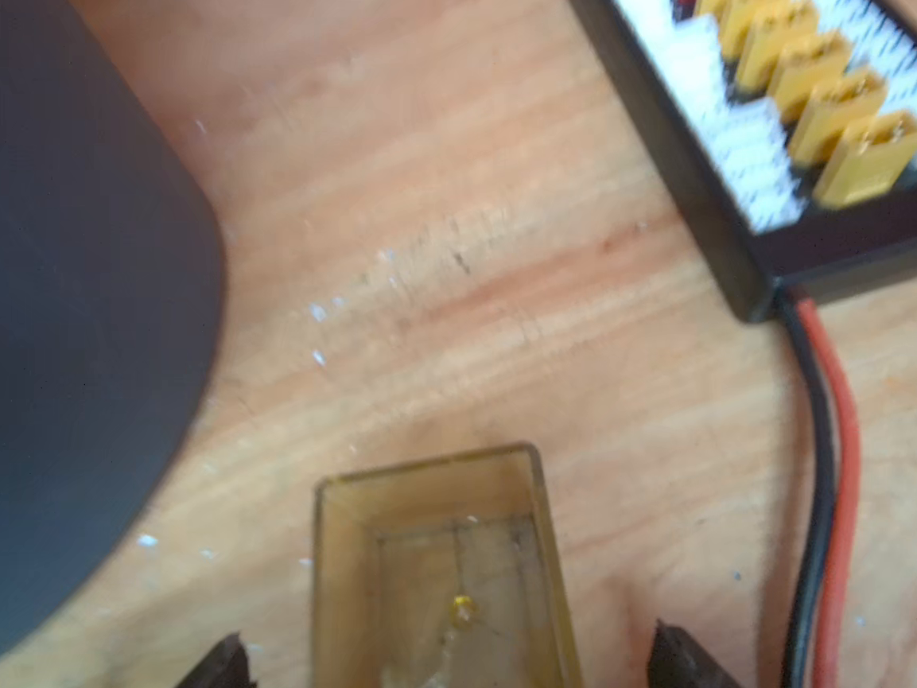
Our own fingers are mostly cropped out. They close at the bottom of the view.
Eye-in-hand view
What move in the plane at right angles to the fingers makes the tool tip face the connector board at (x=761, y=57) head-on? Round it.
8cm right; 9cm up
